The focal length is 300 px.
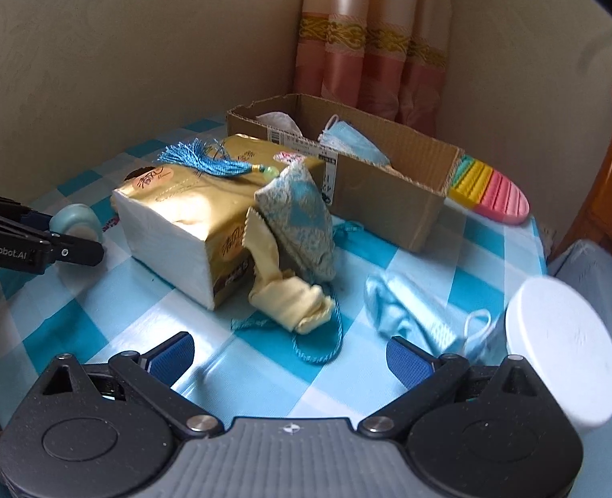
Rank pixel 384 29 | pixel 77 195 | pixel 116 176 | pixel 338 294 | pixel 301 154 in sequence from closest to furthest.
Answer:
pixel 338 294 → pixel 301 154 → pixel 77 195 → pixel 116 176 → pixel 384 29

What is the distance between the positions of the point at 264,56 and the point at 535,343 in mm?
634

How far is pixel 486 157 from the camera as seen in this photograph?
92.3cm

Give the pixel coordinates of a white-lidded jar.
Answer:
(559, 345)

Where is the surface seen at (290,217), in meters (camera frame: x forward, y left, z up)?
(0.174, 0.009, 0.018)

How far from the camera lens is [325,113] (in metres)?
0.363

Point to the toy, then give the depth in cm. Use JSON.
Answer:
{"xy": [77, 221], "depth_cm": 17.2}

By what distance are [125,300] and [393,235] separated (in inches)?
8.52

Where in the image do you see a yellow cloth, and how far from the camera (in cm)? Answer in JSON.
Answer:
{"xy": [294, 301], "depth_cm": 16.5}

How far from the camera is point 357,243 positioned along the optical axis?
25.1cm

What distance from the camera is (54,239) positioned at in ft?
0.456

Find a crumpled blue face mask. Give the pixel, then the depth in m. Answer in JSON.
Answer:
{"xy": [406, 309], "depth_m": 0.164}

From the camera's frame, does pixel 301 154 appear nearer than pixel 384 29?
Yes

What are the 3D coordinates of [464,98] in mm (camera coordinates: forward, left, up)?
(857, -567, 540)

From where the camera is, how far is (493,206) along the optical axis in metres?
0.340

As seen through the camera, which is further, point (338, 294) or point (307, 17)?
point (307, 17)

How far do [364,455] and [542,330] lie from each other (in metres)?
0.125

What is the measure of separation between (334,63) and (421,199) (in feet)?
1.343

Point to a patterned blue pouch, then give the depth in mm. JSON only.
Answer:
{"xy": [298, 217], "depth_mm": 176}

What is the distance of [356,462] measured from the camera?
44mm

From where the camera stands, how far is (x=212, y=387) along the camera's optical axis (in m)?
0.142

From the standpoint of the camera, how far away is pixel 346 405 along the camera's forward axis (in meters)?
0.145
